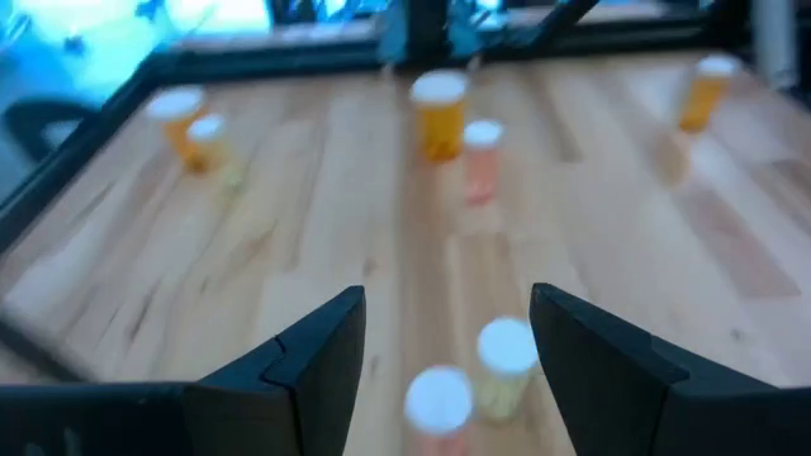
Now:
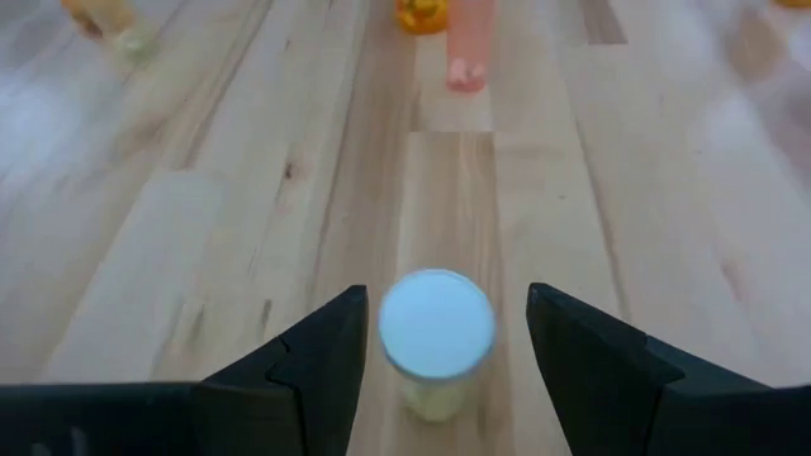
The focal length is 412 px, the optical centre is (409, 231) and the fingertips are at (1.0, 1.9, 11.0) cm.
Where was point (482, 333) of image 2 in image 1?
[529, 351]
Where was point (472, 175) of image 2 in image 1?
[495, 263]
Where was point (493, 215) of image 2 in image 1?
[515, 290]
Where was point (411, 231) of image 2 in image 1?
[462, 304]
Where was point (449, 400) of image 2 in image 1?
[508, 403]
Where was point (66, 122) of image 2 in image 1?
[193, 241]
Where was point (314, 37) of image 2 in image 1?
[365, 168]
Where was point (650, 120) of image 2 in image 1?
[608, 215]
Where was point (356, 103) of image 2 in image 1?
[405, 217]
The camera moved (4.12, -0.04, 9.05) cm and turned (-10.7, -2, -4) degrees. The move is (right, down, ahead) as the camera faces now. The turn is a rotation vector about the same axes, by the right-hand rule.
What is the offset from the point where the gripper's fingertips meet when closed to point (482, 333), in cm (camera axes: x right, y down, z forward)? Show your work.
Same point in image 1: (529, 351)
Lens distortion: small
Corrected for the turn = (529, 351) rotated by (10.7, 2, 4) degrees = (534, 280)
Shift in y = 280 - 333 = -53 px
Pixels from centre = 280 - 231 = 49 px
Depth = (focal length × move down - pixels from centre × move ahead) / shift = (412 × (-0.04) - 49 × 9.05) / (-53) = (-16.48 - 443.45) / (-53) = -459.93 / (-53) = 8.7 cm
Right of the camera = (x - centre x) × depth / focal length = (482 - 409) × 8.7 / 412 = 1.5 cm
Down from the camera = (y - centre y) × depth / focal length = (333 - 231) × 8.7 / 412 = 2.2 cm
Offset = (right, down, depth) - fingertips = (1.5, 2.2, 8.7) - (1.0, 1.9, 11.0) = (0.5, 0.3, -2.3) cm
Is that point where the fingertips would close? yes
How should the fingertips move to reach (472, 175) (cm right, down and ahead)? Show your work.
Same point in image 1: (495, 263)
Lens distortion: small
Corrected for the turn = (495, 263) rotated by (10.7, 2, 4) degrees = (511, 192)
Shift in x = 511 - 472 = 39 px
Pixels from centre = 511 - 409 = 102 px
Depth = (focal length × move right - pixels from centre × move ahead) / shift = (412 × 4.12 - 102 × 9.05) / 39 = (1697.44 - 923.1) / 39 = 774.34 / 39 = 19.9 cm
Right of the camera = (x - centre x) × depth / focal length = (472 - 409) × 19.9 / 412 = 3.0 cm
Down from the camera = (y - centre y) × depth / focal length = (175 - 231) × 19.9 / 412 = -2.7 cm
Offset = (right, down, depth) - fingertips = (3.0, -2.7, 19.9) - (1.0, 1.9, 11.0) = (2.0, -4.6, 8.9) cm
Is that point where the fingertips would close? no
